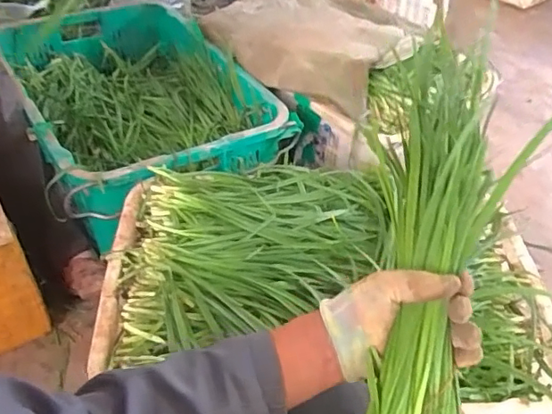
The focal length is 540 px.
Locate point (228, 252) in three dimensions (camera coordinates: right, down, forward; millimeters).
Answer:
(-70, 69, 805)

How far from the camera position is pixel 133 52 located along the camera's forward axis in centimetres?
153.3

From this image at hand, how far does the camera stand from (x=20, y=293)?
104.2 cm

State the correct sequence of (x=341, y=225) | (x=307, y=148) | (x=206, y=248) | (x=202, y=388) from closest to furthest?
(x=202, y=388) → (x=206, y=248) → (x=341, y=225) → (x=307, y=148)

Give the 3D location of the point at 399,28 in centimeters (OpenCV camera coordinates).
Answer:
(30.9, -44.2, 141.0)

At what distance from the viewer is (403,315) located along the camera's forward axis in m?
0.44

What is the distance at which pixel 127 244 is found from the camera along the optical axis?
88.5cm

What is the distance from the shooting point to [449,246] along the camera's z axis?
44.7 cm

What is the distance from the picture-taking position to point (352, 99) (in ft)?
4.07

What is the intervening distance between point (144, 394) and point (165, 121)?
39.69 inches

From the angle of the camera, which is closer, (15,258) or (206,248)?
(206,248)

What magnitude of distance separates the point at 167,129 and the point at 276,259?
0.62 m

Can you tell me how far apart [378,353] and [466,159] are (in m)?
0.18

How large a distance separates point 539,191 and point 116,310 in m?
1.38

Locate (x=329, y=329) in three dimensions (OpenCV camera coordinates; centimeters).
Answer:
(4.6, 10.5, 45.2)

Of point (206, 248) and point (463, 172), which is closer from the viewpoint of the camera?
point (463, 172)

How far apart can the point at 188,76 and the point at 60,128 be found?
355mm

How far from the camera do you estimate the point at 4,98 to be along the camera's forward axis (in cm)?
109.8

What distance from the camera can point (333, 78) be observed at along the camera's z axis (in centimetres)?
125.4

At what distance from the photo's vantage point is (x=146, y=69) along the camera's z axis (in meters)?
1.50

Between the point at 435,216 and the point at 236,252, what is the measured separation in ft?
1.32

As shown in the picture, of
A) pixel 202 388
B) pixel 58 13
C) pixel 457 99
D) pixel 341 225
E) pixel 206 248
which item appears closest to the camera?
pixel 202 388

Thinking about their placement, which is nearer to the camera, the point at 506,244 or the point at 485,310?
the point at 485,310
